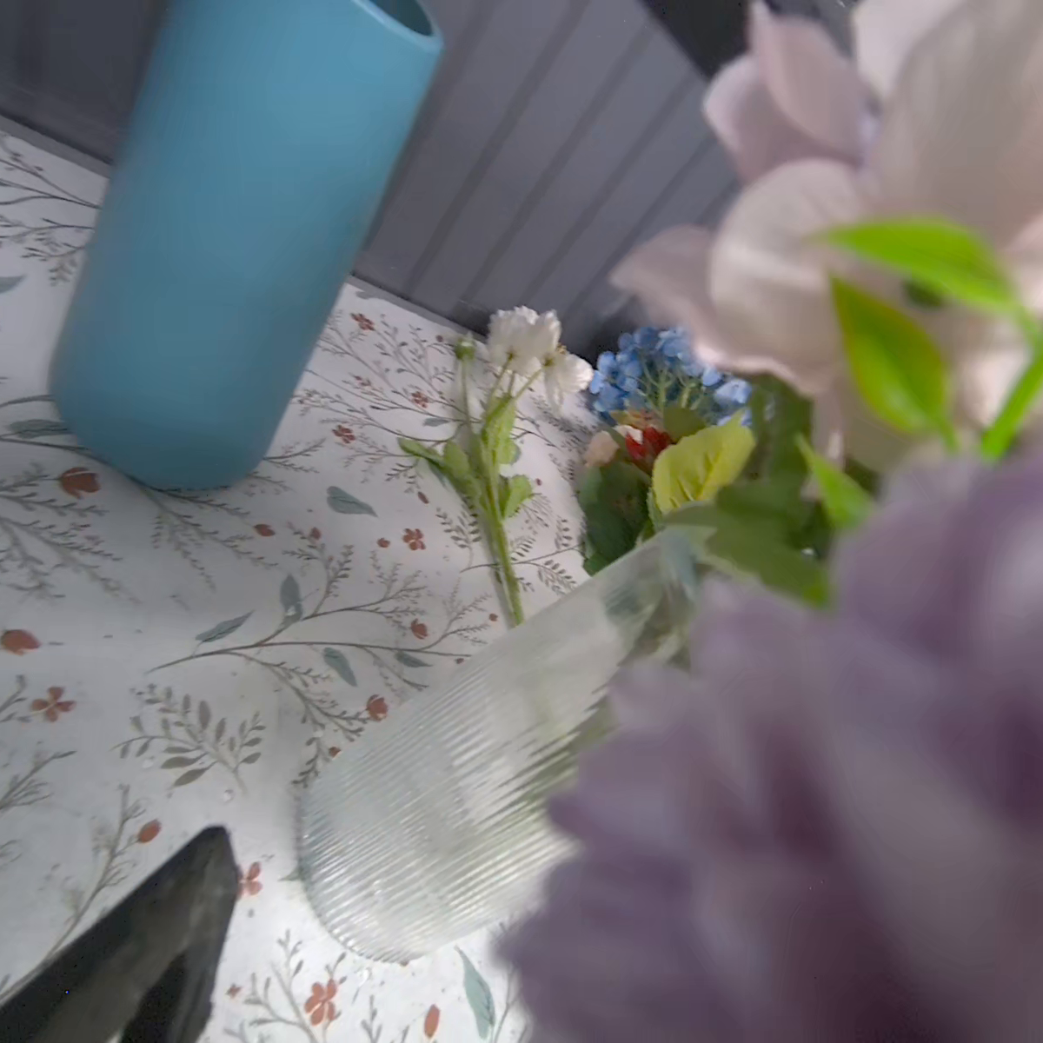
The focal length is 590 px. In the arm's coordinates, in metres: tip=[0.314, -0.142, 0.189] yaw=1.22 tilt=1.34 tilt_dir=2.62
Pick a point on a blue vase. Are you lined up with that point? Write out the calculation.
Blue vase: at (238, 242)
Where the gripper would land, going straight down: (203, 1031)
Gap right in the picture: about -0.096 m, after correcting for the viewing angle (in raw pixels, the point is right of the landing spot)
Gap up in the picture: about 0.180 m
Picture right, in the arm's axes = (cos(yaw), sin(yaw)) = (cos(1.22), sin(1.22)) = (0.344, 0.939)
Picture up, in the arm's axes = (-sin(yaw), cos(yaw)) = (-0.939, 0.344)
Move = gap right * picture right + gap up * picture up = -0.096 * (0.344, 0.939) + 0.180 * (-0.939, 0.344) = (-0.202, -0.028) m
New position = tip + move = (0.314, -0.142) + (-0.202, -0.028) = (0.112, -0.170) m
Length of the move = sqrt((-0.202)^2 + (-0.028)^2) = 0.204 m
Lined up (within 0.02 m)? 0.204 >= 0.02, so no
